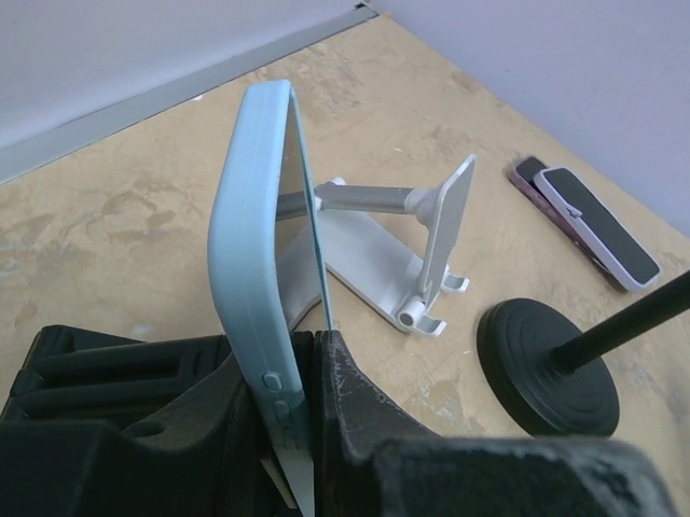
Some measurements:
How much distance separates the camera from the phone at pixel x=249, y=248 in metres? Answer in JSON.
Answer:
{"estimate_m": 0.079}
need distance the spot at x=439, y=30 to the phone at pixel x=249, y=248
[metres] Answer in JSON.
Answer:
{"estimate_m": 0.708}
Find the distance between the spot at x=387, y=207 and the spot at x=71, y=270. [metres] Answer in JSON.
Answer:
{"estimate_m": 0.176}
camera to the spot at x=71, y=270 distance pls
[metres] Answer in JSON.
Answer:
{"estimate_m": 0.222}
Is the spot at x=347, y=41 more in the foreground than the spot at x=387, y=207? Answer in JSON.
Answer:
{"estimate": false}
